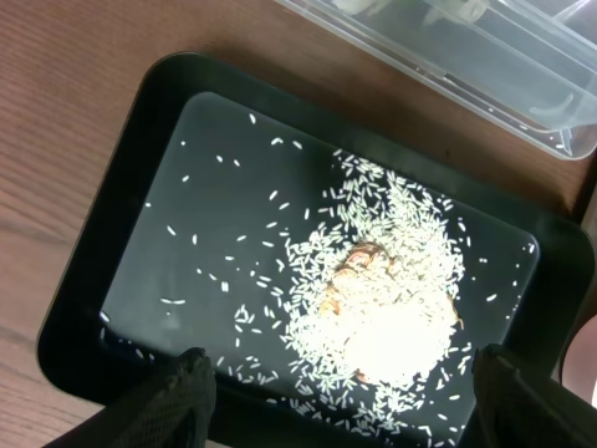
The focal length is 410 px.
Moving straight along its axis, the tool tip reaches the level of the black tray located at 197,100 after 6.9 inches.
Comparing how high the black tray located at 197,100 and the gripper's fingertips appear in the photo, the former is higher.
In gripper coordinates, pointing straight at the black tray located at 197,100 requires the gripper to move up.
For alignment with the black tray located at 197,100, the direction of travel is left.
